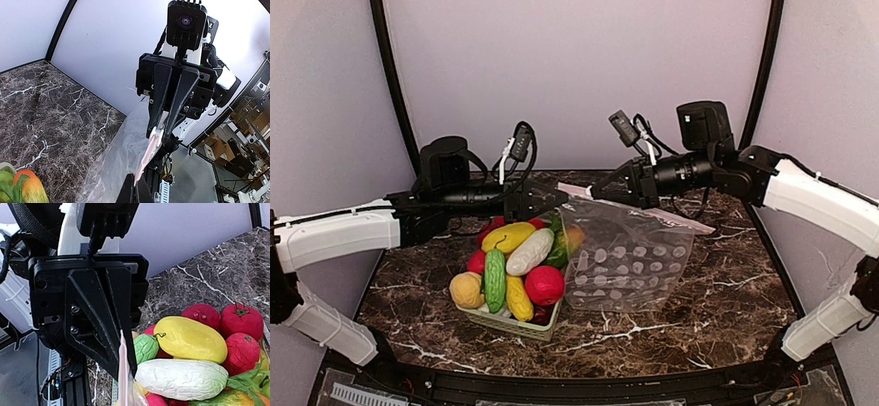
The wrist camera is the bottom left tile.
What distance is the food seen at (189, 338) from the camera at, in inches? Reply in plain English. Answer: From where the picture was taken, the food seen at (189, 338) is about 11.8 in away.
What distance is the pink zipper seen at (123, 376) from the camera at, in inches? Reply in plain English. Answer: From where the picture was taken, the pink zipper seen at (123, 376) is about 4.4 in away.
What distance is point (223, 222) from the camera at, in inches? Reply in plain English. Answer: From where the picture was taken, point (223, 222) is about 28.7 in away.
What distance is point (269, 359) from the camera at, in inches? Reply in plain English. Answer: From where the picture was taken, point (269, 359) is about 13.1 in away.
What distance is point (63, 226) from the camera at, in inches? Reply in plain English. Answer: From where the picture was taken, point (63, 226) is about 6.3 in away.
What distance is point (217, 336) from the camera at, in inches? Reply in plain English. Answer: From where the picture was taken, point (217, 336) is about 11.7 in away.
